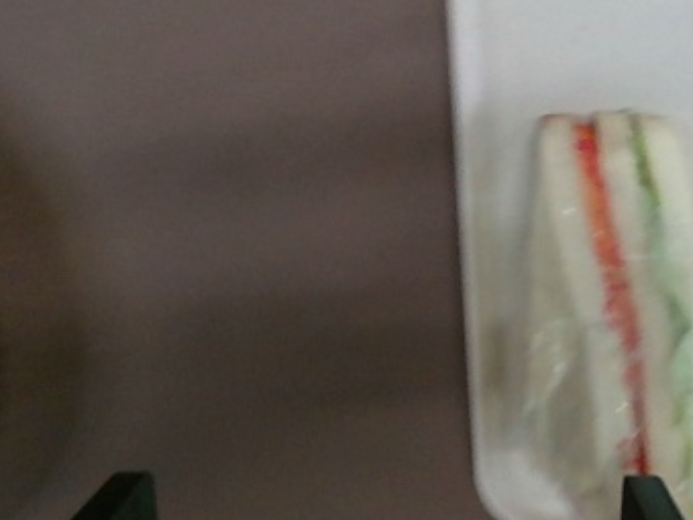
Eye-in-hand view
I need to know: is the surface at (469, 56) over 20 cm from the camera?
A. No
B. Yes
B
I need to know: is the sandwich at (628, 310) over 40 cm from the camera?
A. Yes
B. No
B
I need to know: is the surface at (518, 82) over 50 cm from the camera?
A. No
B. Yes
A
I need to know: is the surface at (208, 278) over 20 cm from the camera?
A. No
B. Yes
B
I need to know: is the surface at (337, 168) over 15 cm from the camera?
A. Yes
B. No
A
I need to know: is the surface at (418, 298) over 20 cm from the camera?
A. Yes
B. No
A
